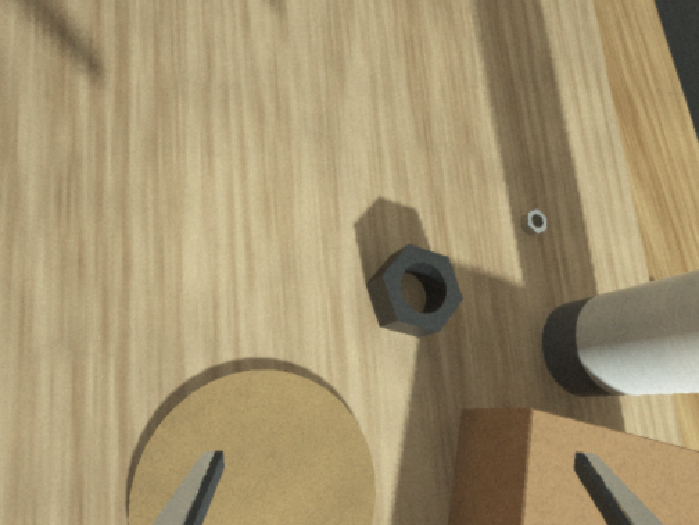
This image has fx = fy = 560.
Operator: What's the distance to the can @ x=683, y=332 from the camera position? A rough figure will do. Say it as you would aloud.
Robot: twenty-three centimetres
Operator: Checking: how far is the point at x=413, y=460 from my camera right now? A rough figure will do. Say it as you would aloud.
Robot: twenty-six centimetres
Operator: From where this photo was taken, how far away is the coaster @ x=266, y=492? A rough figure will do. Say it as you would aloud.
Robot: twenty-three centimetres
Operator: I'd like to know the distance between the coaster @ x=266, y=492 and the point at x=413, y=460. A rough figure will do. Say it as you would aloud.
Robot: seven centimetres
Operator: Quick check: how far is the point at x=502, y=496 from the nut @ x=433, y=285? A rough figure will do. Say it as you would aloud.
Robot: ten centimetres
